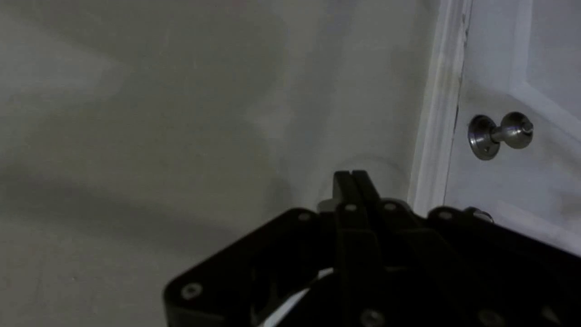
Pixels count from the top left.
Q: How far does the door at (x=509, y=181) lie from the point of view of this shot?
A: Maybe 52.1cm.
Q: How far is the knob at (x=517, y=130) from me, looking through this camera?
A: The knob at (x=517, y=130) sits about 45.4cm away.
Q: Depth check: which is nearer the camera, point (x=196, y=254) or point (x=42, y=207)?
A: I'd say point (x=42, y=207).
